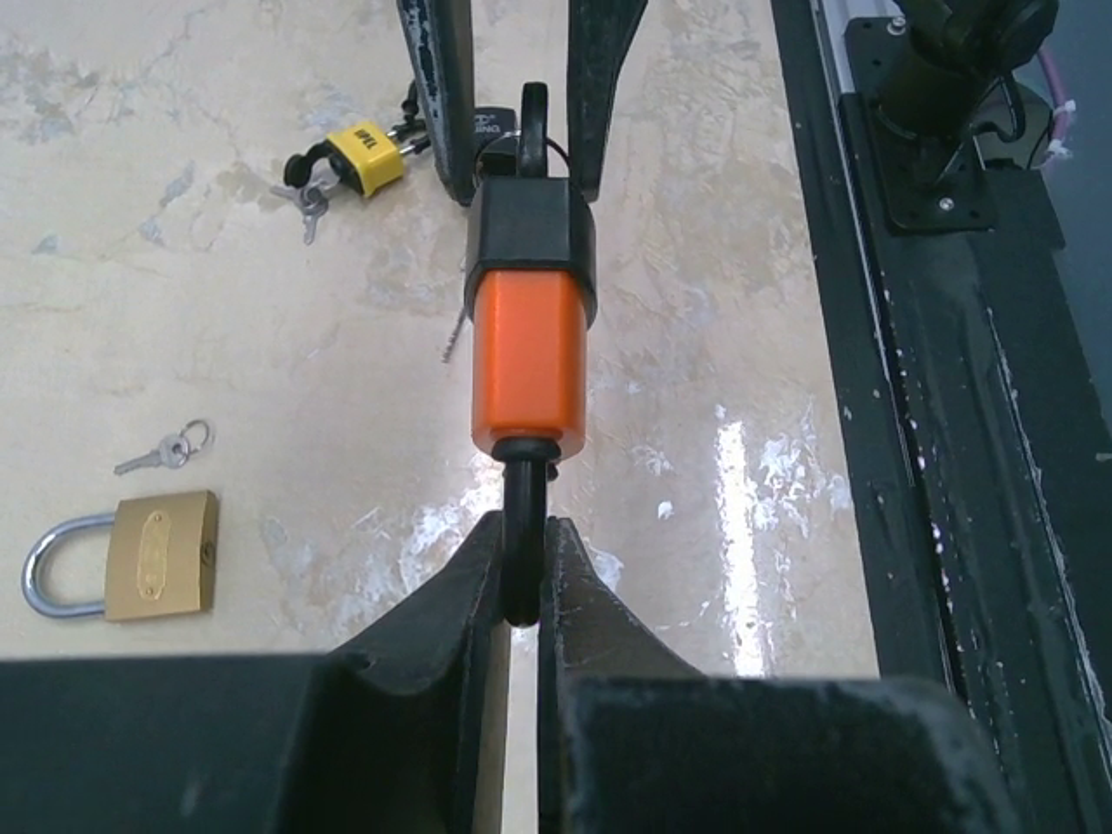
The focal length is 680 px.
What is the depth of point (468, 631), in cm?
8.5
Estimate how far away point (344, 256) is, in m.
0.453
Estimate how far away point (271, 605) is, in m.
0.366
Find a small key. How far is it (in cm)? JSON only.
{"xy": [176, 450], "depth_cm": 40.1}
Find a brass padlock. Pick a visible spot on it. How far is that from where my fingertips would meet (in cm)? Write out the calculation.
Where the fingertips would meet: at (529, 534), depth ≈ 14.8 cm
Brass padlock: at (160, 574), depth ≈ 35.7 cm
Forward = object depth − fingertip depth = 35.7 − 14.8 = 20.9 cm
Right of the fingertips ≈ -20.8 cm
Down from the fingertips ≈ 5.6 cm
Distance = √(forward² + right² + down²) = √(20.9² + (-20.8)² + 5.6²) = 30.0 cm
